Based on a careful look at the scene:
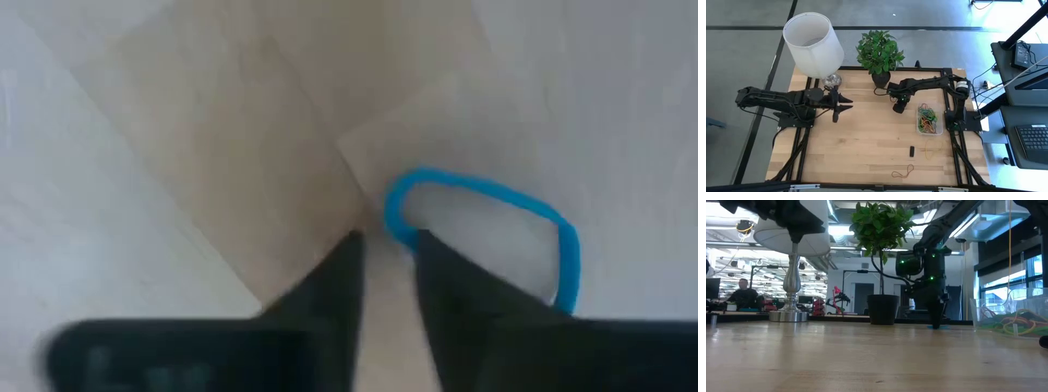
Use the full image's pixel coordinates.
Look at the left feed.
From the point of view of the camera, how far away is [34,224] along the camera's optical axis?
0.084m

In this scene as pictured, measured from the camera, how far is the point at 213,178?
0.082m

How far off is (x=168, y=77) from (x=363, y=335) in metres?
0.084

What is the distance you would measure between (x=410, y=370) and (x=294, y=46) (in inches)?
3.85

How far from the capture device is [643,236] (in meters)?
0.096

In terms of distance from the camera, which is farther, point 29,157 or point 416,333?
point 416,333

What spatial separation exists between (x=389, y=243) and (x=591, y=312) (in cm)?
6.8

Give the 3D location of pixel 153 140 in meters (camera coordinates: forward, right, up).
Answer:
(0.078, -0.043, 0.012)

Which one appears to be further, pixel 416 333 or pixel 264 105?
pixel 416 333

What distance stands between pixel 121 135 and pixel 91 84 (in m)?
0.012

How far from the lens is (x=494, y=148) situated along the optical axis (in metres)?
0.085

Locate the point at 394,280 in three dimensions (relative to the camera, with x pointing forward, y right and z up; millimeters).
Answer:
(96, 12, -23)

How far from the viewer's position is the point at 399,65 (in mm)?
77

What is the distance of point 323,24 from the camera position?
0.073 metres

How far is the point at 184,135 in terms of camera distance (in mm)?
78

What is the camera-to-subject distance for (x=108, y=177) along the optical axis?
0.264ft

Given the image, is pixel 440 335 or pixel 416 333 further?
pixel 416 333
